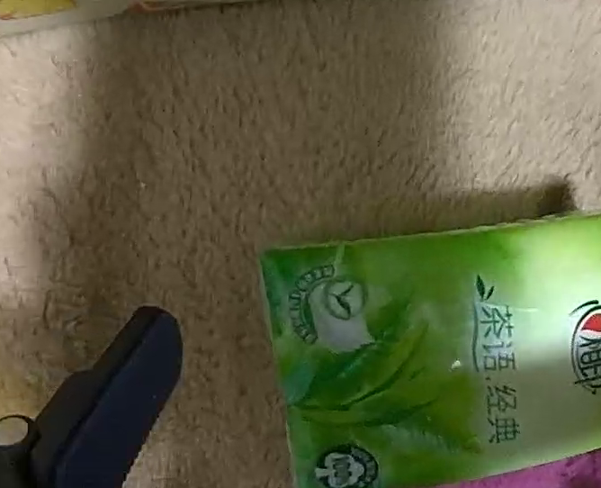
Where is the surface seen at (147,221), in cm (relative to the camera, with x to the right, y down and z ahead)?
(-3.6, -0.4, 12.7)

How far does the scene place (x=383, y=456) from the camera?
101 mm

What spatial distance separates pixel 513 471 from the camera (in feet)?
0.351

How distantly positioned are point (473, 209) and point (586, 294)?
0.036m

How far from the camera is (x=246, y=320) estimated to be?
0.422 ft

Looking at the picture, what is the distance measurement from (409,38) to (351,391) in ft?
0.261

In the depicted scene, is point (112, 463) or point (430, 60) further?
point (430, 60)

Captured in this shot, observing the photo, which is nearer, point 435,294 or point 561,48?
point 435,294

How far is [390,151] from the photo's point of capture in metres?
0.124

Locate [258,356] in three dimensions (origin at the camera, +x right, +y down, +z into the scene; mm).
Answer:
(-10, 26, 129)

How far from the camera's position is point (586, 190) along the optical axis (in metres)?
0.122

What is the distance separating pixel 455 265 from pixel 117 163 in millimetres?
80

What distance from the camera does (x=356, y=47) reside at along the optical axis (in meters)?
0.122

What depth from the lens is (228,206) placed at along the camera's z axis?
12.6cm

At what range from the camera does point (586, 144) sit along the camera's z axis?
121 millimetres

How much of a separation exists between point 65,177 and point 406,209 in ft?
0.270

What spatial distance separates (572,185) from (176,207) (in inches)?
3.72

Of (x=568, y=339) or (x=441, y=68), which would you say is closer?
(x=568, y=339)

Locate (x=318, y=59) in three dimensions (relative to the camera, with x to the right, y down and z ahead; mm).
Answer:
(4, -42, 122)

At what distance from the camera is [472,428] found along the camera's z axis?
99 millimetres
